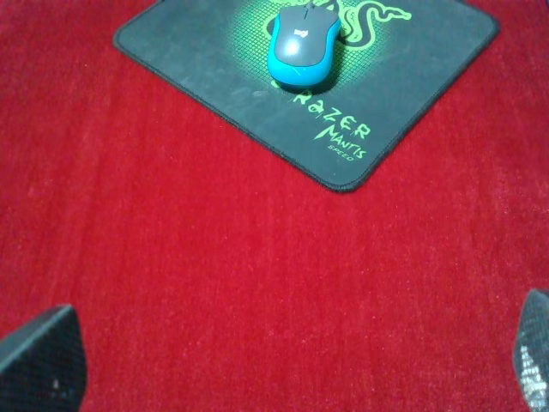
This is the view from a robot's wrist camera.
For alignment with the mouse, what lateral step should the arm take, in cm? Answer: 1.7 to the right
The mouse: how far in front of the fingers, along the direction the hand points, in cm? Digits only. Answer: 34.1
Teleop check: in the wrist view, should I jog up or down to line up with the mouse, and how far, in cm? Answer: 3.0 up
